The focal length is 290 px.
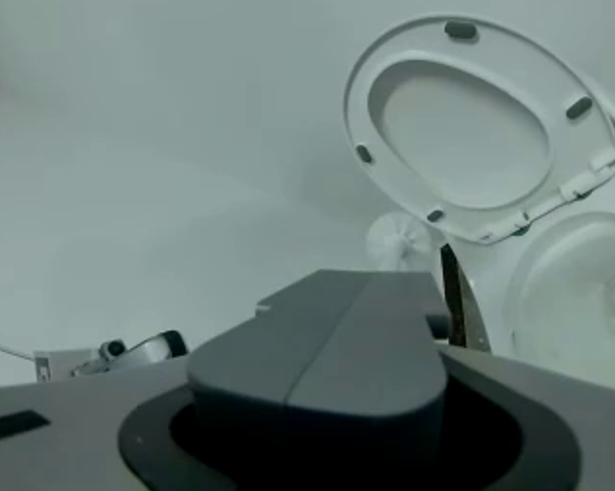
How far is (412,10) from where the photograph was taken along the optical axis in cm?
47.6

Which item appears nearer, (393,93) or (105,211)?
(393,93)

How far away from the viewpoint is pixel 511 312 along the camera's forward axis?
1.619ft

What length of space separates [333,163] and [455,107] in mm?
547

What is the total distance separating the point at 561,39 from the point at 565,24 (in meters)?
0.04

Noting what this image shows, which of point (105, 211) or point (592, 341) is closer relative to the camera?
point (592, 341)

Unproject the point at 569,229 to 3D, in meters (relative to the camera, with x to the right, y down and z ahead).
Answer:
(0.481, -0.015, 0.412)

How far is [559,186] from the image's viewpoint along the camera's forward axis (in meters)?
0.37

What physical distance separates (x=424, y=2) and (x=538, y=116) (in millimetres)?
386

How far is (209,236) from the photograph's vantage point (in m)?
0.93

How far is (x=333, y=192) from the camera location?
101.7cm

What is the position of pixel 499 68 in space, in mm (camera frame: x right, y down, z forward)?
(242, -223, 278)

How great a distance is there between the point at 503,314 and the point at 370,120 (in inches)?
17.62

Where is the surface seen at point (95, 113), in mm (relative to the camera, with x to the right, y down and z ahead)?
(-743, -422, 851)

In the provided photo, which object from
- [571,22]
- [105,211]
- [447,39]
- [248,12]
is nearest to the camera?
[447,39]

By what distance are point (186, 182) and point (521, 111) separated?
37.45 inches

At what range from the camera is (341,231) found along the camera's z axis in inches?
43.88

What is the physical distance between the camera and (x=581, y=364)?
39.1cm

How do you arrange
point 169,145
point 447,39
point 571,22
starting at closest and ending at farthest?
1. point 447,39
2. point 571,22
3. point 169,145

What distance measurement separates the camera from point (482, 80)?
0.31 meters

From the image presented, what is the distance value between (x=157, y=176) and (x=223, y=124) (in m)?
0.28

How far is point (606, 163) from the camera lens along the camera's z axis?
0.938ft

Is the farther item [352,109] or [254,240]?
[254,240]
